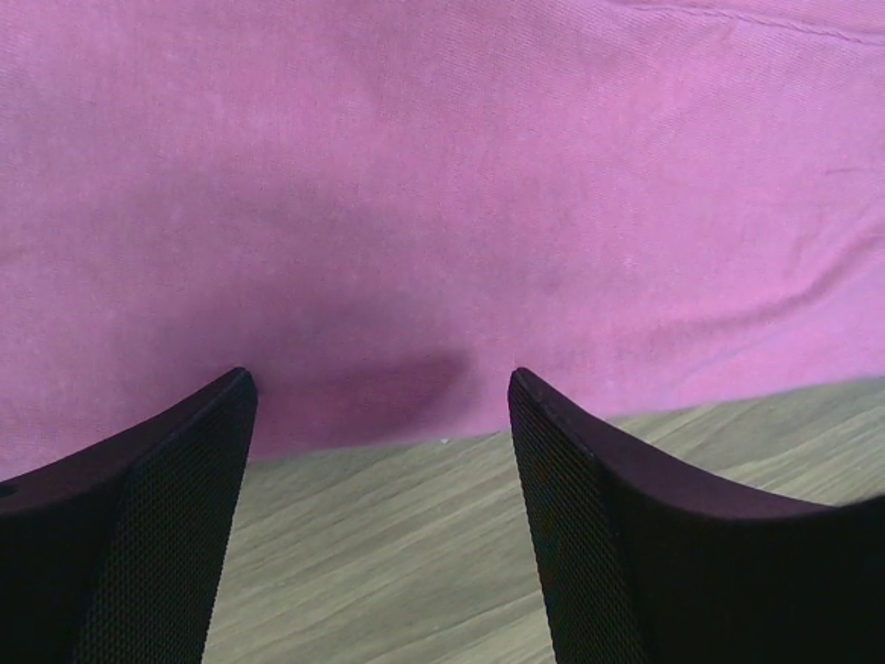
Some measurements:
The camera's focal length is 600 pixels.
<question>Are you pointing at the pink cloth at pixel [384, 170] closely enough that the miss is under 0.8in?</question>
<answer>No.</answer>
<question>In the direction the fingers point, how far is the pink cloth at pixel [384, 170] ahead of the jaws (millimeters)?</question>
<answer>38</answer>
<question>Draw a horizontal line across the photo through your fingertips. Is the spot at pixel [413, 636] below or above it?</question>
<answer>Below.</answer>
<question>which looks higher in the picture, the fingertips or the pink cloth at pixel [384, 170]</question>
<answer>The pink cloth at pixel [384, 170].</answer>
